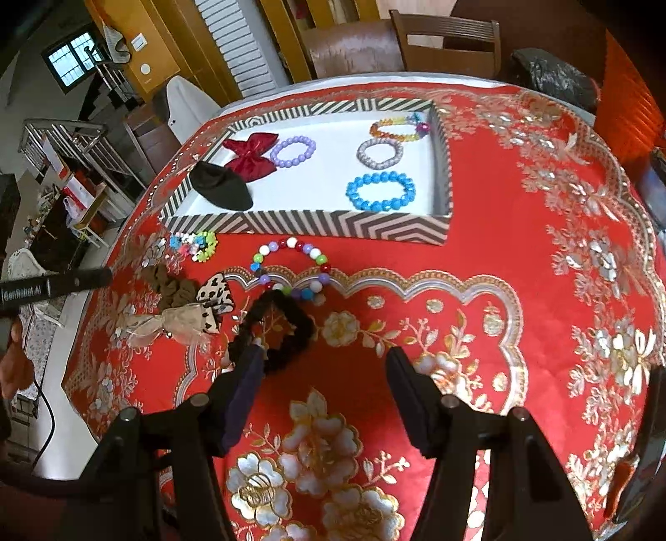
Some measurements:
Please determine how far apart the red bow at (x=250, y=156) and the leopard-print bow at (x=214, y=291) are. Report lengths in centimeters. Just the number.
Answer: 19.8
Can you tell how far the brown scrunchie at (x=169, y=287) is from the camera (centimeters)? Just the number.
Answer: 22.0
does the camera sit more than 11 cm from the red tablecloth at (x=520, y=233)
Reply YES or NO.
Answer: YES
Give me the range from the camera to the striped tray at (x=316, y=227). Report lengths in centimeters. Just the number.
Answer: 21.6
11 cm — is the black scrunchie at (x=273, y=329) closer than that to the camera? Reply YES or NO.
Answer: NO
i need the depth for the red bow at (x=250, y=156)
Report lengths in centimeters. Just the number.
Answer: 30.6
How far from the camera would you say the leopard-print bow at (x=214, y=291) is (centimeters)? Just the number.
Answer: 22.7
From where the camera stands, is the point at (x=206, y=169) or the beige ribbon at (x=167, y=327) closer?
Answer: beige ribbon at (x=167, y=327)
